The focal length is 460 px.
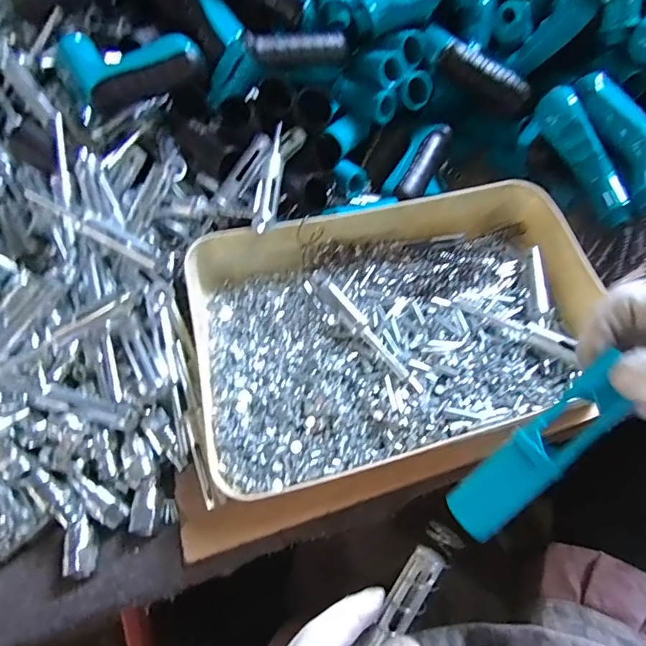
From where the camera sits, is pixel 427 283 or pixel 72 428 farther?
pixel 427 283

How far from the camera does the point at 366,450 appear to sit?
31.8 centimetres

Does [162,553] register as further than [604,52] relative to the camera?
No

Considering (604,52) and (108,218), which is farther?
(604,52)

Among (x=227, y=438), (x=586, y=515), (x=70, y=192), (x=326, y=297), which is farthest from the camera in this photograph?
(x=586, y=515)

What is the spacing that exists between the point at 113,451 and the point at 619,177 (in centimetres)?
52.1

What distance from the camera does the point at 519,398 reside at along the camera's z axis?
32.9cm

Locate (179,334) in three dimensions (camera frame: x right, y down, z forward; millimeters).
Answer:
(-114, 13, 383)

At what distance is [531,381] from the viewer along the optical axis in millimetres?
338

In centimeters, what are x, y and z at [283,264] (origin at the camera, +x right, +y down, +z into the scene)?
(-3.4, -5.0, 43.7)

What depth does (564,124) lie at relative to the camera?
1.403 ft

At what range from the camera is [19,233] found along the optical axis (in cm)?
46.1

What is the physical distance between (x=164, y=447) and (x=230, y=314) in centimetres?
12.4

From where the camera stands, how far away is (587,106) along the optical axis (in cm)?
45.2

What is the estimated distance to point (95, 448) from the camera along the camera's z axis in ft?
1.193

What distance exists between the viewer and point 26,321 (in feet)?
1.303

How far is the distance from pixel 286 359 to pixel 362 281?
0.347 feet

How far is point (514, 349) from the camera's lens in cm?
35.5

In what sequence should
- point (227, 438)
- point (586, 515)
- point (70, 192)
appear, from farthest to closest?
point (586, 515) → point (70, 192) → point (227, 438)

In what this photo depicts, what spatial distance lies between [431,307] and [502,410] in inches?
4.23

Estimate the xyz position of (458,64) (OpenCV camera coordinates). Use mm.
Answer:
(137, -250, 478)

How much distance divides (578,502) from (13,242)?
2.485 ft

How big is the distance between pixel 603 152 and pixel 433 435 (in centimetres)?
34.2
